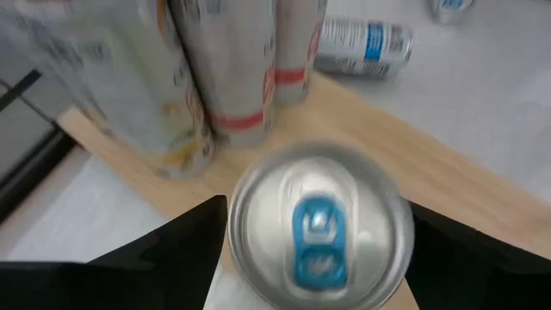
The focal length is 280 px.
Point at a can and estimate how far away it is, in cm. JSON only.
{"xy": [320, 223], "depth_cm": 7.3}
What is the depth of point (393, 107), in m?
0.319
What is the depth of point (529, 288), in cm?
5.1
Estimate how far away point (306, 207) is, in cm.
7.5
